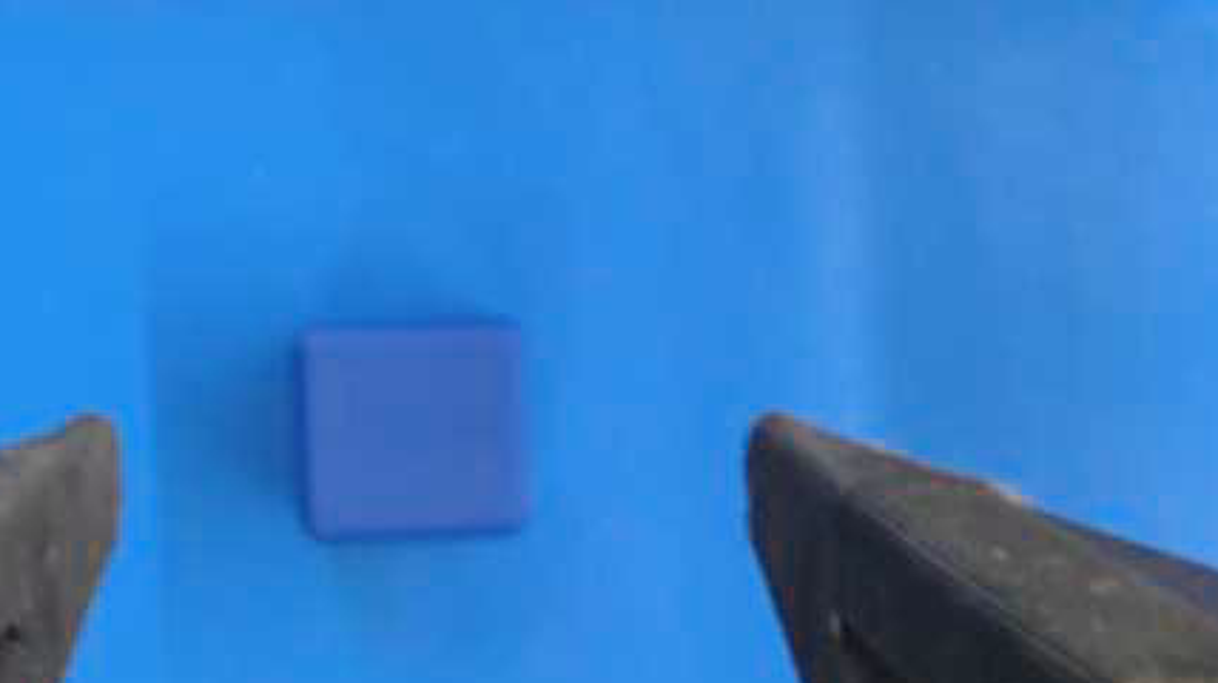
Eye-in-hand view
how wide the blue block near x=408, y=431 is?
I'd estimate 1.5 inches.
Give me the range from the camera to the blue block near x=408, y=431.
Around 12.2 inches.
